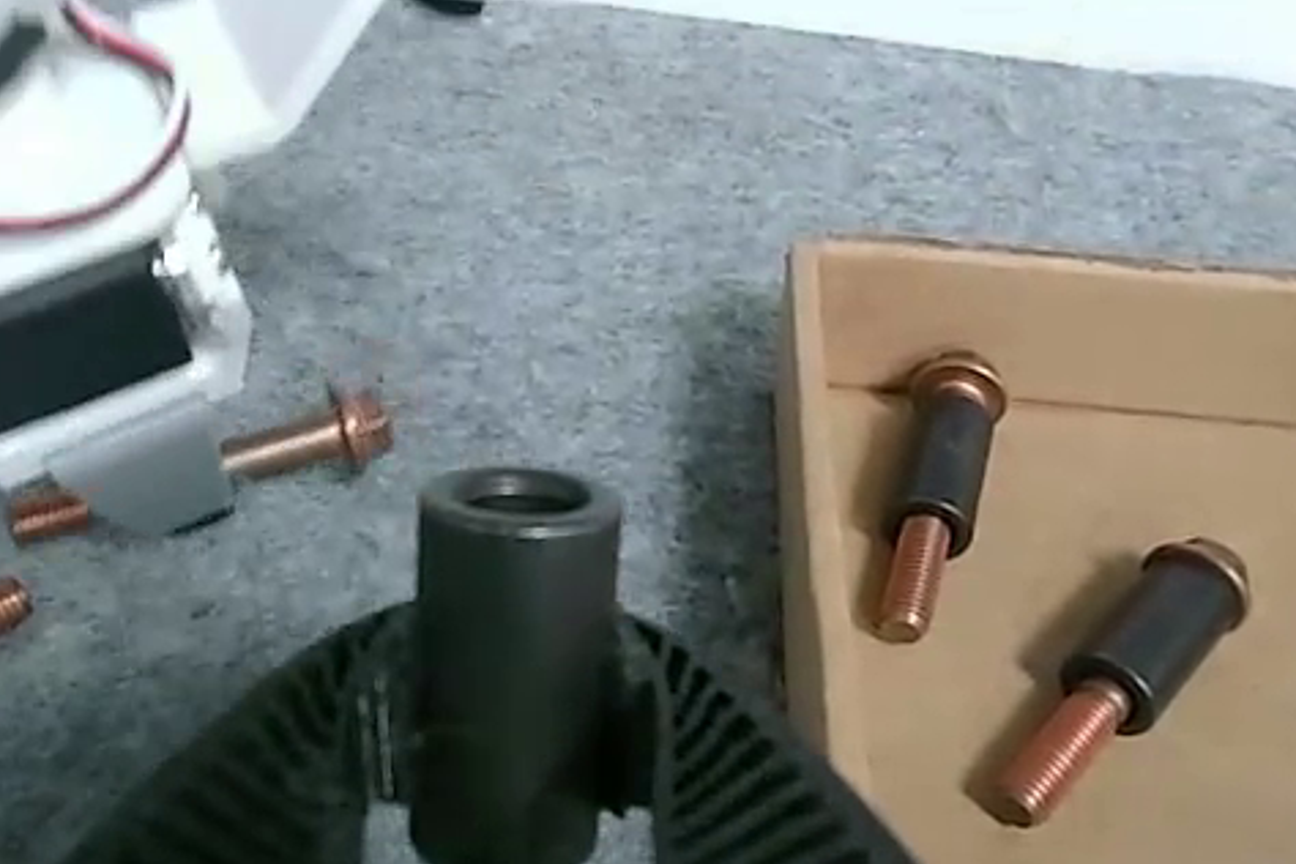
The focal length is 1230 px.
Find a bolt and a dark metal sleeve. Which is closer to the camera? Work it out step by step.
Bolt: at (958, 392), depth: about 26.7 cm
Dark metal sleeve: at (520, 542), depth: about 10.8 cm
Comparison: 10.8 < 26.7
Closer to the camera: dark metal sleeve
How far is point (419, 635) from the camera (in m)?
0.11
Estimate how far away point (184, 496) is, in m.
0.22
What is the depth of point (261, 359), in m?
0.29
